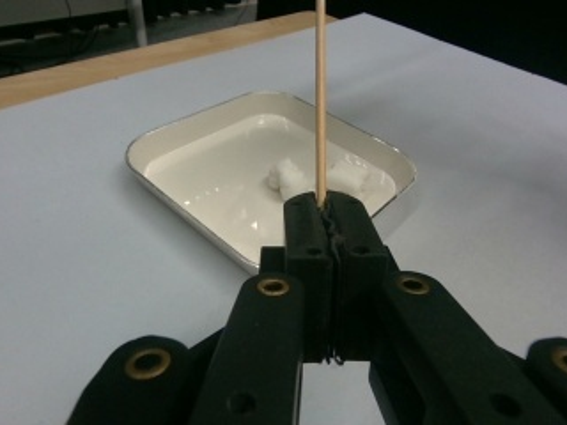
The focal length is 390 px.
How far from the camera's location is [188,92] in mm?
346

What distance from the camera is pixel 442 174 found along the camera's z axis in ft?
0.958

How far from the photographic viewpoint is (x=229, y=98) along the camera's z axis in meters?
0.346

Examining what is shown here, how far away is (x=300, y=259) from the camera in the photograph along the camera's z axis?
75mm

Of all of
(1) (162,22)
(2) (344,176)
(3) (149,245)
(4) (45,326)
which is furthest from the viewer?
(1) (162,22)

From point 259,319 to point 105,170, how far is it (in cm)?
23.1

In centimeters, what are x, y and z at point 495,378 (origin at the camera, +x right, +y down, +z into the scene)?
(2.8, 2.2, 5.0)

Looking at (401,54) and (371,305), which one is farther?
(401,54)

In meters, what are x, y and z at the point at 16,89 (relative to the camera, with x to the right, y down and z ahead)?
(-0.251, -0.116, 0.360)

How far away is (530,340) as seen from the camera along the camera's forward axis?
0.636 ft

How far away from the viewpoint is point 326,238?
8.4cm

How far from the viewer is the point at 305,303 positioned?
0.076 metres

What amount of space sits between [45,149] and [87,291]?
13.3cm

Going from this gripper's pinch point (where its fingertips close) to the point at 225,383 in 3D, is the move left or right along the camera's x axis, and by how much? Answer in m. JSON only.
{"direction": "left", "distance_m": 0.017}

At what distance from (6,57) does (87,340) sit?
6.526ft

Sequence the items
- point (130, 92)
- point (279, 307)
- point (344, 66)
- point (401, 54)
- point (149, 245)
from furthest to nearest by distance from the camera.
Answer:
1. point (401, 54)
2. point (344, 66)
3. point (130, 92)
4. point (149, 245)
5. point (279, 307)

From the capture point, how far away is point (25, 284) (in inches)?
7.44

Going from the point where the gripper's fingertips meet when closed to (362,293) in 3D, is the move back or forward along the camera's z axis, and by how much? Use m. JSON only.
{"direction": "back", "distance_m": 0.038}

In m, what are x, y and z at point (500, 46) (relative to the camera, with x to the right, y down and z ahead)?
(0.416, -0.318, 0.732)

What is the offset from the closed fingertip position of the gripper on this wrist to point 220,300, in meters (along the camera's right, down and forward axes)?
(-0.041, 0.037, 0.080)

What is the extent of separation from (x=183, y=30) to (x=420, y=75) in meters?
1.954

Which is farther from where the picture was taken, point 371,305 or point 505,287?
point 505,287

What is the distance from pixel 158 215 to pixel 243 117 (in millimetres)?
121

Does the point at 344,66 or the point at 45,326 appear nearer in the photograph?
the point at 45,326

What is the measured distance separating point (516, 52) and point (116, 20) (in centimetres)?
185.6

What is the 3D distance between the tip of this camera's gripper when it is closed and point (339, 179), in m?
0.144

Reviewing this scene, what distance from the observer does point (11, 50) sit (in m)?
1.699
